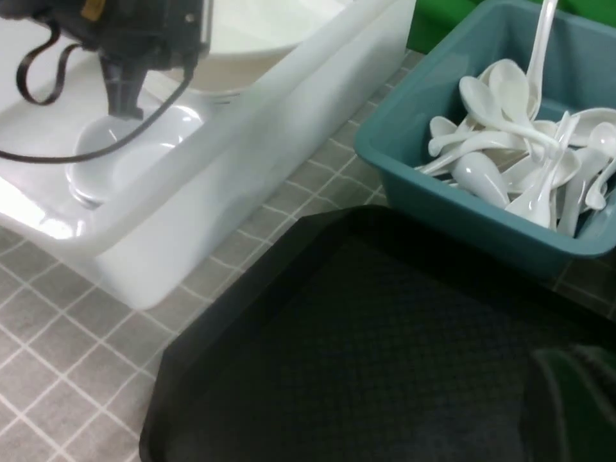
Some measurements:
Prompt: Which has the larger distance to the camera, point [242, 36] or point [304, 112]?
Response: point [242, 36]

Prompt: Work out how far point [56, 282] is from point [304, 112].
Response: 26.7 centimetres

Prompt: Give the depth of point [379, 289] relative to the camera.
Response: 50.5 centimetres

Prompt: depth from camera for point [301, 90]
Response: 51.5 centimetres

